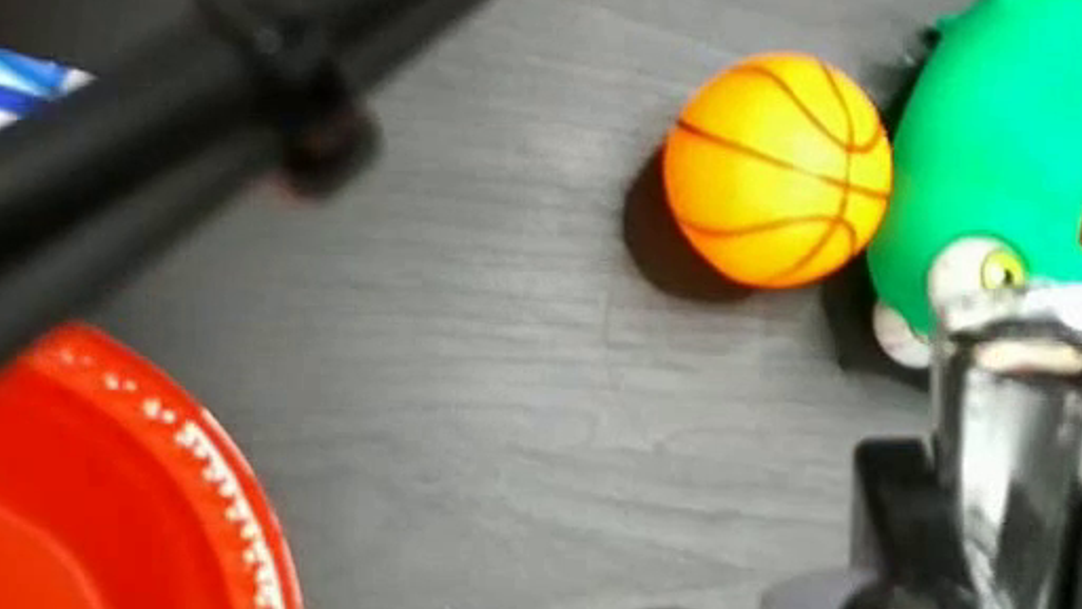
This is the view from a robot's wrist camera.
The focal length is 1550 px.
After a horizontal mirror of the image, is the green toy animal found to the right or left of the orange toy basketball?
Left.
Could the gripper sweep through the whole left half of the photo and hit the orange toy basketball?
No.
Pushing the green toy animal from its left side in the image, would it travel toward the edge or the middle of the photo?
The edge.
